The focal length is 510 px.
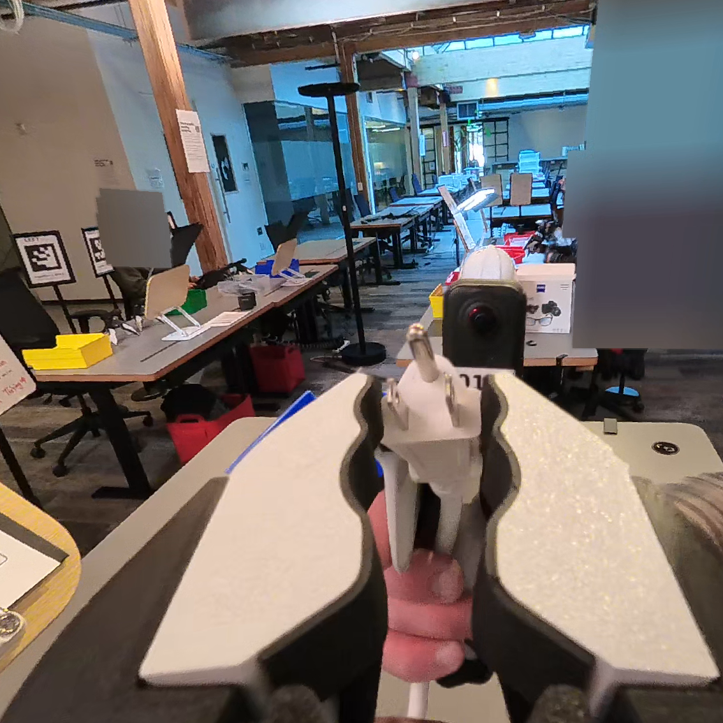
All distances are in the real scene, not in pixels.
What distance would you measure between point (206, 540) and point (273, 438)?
27 mm

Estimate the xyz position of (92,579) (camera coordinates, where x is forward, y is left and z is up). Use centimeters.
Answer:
(58.7, 28.9, -24.8)

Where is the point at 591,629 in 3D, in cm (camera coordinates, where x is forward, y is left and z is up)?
(5.9, -3.0, -3.5)

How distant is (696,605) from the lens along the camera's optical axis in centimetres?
6.0

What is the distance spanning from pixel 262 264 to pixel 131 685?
170.05 inches

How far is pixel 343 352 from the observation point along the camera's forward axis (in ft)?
14.304

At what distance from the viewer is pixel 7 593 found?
1.033 feet

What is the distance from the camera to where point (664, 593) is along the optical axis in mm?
62

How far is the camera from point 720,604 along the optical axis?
59 mm

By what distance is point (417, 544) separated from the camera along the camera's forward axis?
8.29 inches

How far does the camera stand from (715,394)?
285.4cm

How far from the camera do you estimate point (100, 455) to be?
3319mm
